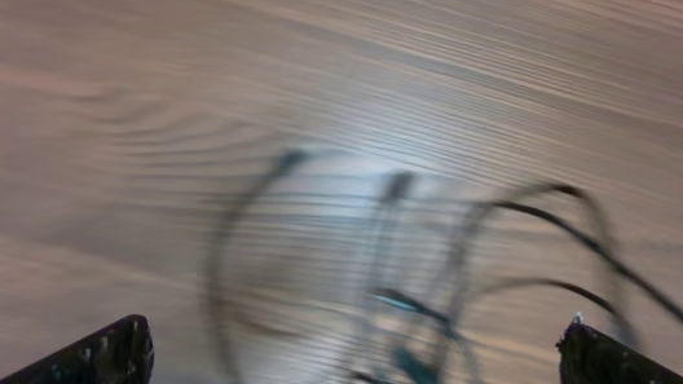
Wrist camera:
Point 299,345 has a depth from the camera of 327 millimetres.
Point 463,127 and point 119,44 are 274 millimetres apart.
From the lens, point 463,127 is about 345 millimetres away.
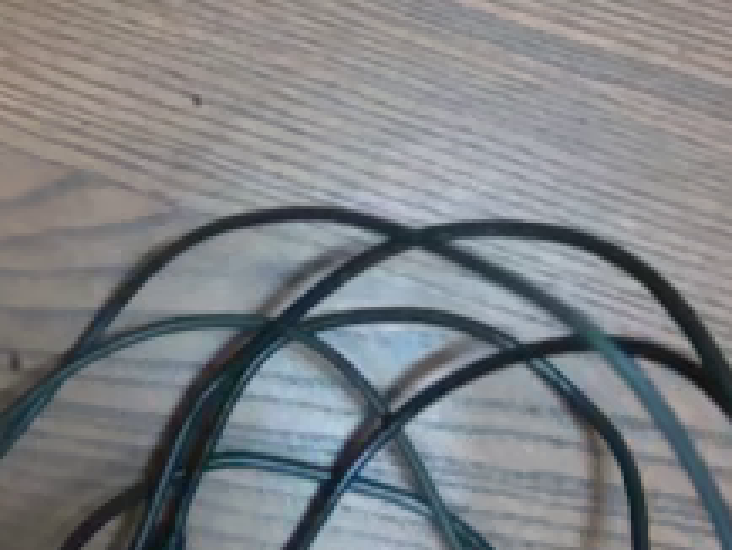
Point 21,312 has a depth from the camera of 322 millimetres.
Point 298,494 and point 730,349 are 141 millimetres apart.
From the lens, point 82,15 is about 336 millimetres away.
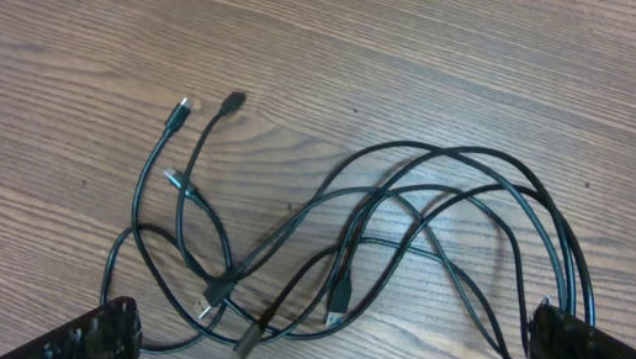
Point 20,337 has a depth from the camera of 338 millimetres.
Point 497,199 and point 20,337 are 408 millimetres apart.
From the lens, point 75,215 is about 346 millimetres away.
